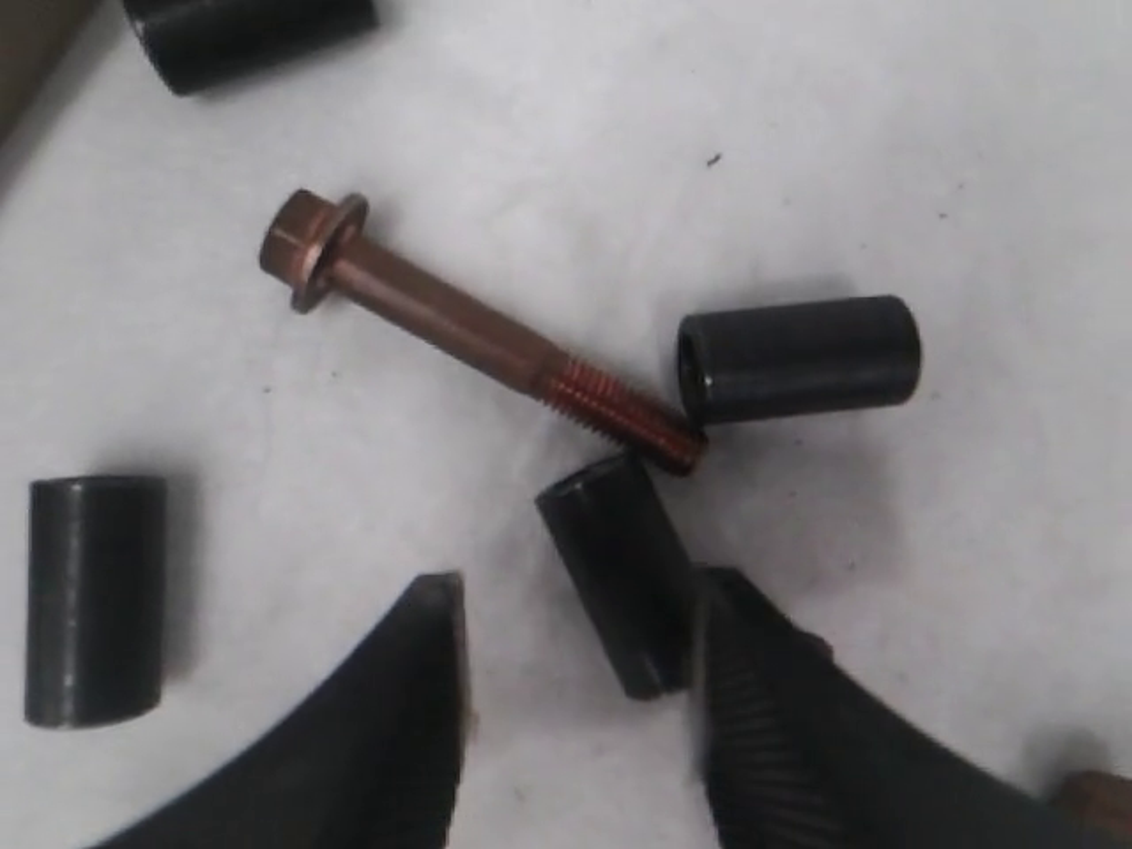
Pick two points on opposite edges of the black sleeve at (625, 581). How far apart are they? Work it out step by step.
Real size ≈ 1.7 cm
Edges: (581, 602), (685, 553)
Apparent size = √((685 − 581)² + (602 − 553)²) = 115 px
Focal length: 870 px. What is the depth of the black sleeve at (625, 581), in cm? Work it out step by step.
Depth = focal length × real size ÷ apparent size = 870 × 1.7 ÷ 115 = 12.9 cm
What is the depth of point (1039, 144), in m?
0.153
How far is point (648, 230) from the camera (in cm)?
14.9
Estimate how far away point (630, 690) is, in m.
0.130
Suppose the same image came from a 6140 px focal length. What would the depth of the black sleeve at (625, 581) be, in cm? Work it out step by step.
Depth = focal length × real size ÷ apparent size = 6140 × 1.7 ÷ 115 = 90.8 cm
